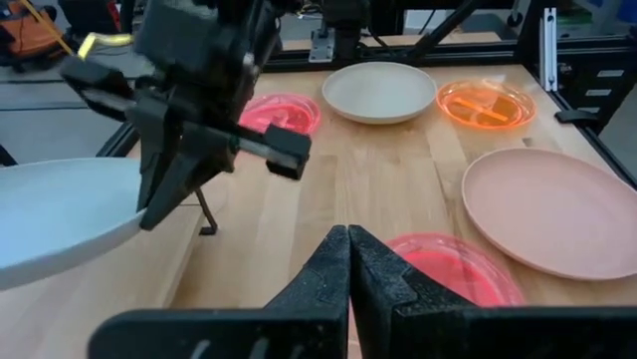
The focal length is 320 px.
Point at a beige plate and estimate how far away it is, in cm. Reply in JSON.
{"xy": [379, 93], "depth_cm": 59.5}
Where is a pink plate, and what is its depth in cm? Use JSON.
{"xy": [551, 208], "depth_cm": 38.0}
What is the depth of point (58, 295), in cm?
29.9
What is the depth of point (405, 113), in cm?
50.2
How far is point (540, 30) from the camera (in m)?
0.595
